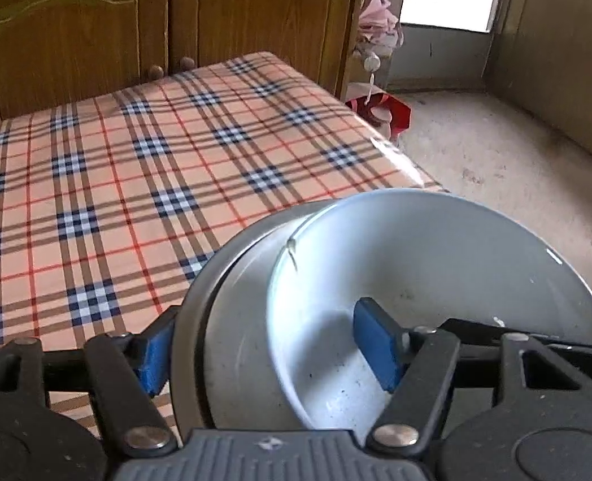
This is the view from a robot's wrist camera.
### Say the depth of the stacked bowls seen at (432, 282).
17.0 centimetres

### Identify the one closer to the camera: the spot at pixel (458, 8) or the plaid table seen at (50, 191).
The plaid table seen at (50, 191)

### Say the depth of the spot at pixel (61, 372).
8.6 centimetres

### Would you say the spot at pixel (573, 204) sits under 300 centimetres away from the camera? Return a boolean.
True

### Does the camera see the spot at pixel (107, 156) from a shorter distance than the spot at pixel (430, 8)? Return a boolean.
True

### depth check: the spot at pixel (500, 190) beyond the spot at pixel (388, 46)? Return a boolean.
True

